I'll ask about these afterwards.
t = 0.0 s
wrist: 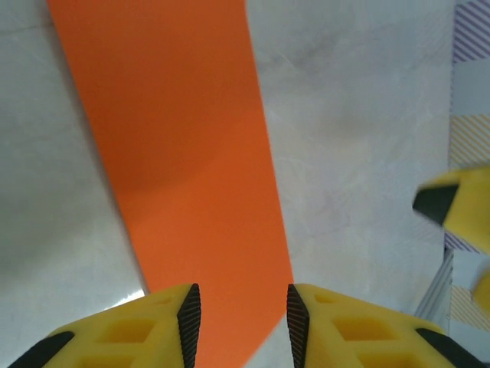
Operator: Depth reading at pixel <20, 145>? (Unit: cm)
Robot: 9.3
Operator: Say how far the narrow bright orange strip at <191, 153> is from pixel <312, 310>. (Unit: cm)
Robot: 8.9
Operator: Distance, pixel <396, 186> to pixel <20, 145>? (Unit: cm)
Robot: 33.9
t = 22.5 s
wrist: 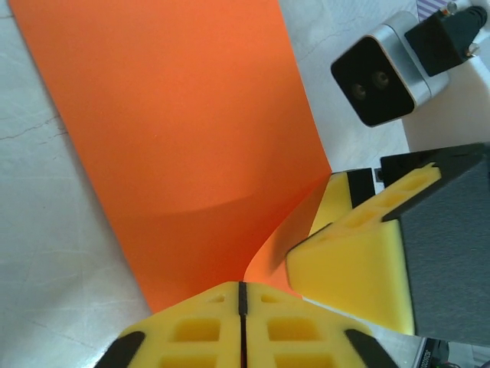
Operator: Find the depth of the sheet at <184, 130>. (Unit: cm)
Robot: 12.7
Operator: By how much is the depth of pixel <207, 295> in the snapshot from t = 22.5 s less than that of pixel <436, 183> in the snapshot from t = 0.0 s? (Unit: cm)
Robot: 8.8
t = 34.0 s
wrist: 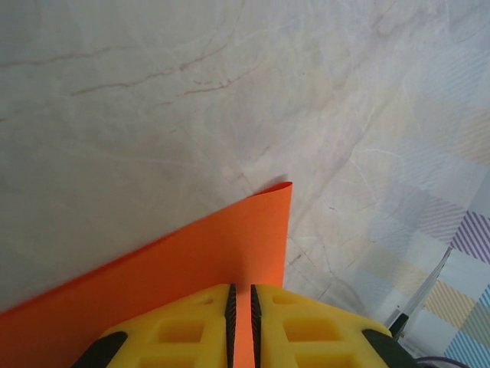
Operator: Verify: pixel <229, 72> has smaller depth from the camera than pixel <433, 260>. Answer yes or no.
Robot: yes
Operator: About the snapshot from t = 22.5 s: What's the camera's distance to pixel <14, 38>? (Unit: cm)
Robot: 9.0
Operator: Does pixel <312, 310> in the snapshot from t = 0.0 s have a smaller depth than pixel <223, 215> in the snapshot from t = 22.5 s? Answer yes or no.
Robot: yes
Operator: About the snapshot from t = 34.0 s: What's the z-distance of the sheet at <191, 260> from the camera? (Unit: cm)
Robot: 7.5
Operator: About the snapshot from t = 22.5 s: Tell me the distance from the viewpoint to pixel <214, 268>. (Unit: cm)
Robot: 13.2
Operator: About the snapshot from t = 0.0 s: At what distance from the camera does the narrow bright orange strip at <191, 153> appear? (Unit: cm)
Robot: 13.8
